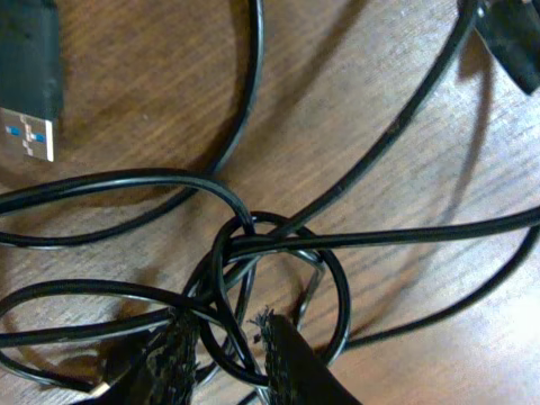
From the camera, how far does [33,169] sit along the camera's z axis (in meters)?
0.094

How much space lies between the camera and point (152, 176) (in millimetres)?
97

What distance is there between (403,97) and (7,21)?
0.107 metres

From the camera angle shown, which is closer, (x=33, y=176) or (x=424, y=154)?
(x=33, y=176)

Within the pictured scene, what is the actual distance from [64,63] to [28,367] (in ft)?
0.348

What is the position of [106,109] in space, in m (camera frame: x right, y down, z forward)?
(-0.043, -0.025, 0.093)

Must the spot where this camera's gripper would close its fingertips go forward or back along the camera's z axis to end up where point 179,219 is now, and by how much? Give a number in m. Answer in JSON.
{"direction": "forward", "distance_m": 0.018}

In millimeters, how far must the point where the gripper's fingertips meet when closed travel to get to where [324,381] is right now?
37

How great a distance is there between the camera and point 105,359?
5.12 inches

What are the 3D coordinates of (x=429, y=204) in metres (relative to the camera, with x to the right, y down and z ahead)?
(0.058, 0.001, 0.138)

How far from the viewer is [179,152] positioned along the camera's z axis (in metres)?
0.104

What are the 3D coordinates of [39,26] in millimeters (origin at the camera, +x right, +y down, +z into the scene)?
(-51, -39, 76)

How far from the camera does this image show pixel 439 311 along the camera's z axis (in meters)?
0.167

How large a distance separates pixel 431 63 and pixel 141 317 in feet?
0.399

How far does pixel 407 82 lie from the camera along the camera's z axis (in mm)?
114

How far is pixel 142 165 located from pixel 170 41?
35 mm

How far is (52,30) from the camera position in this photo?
0.078 m

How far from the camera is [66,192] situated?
0.090 meters

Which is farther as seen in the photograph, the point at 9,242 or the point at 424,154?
the point at 424,154

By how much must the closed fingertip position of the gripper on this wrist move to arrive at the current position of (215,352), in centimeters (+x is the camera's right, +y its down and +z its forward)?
(-0.9, 1.5, 2.2)

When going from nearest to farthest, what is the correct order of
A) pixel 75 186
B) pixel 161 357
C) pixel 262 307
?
pixel 161 357 < pixel 75 186 < pixel 262 307

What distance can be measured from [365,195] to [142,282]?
3.20 inches

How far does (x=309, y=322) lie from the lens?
0.489 feet

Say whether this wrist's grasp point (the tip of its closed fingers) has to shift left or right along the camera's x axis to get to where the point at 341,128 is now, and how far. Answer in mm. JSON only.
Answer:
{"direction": "right", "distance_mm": 31}

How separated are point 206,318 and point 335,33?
0.298ft

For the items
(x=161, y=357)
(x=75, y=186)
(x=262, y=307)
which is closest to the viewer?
(x=161, y=357)

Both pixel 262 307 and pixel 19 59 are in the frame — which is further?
pixel 262 307
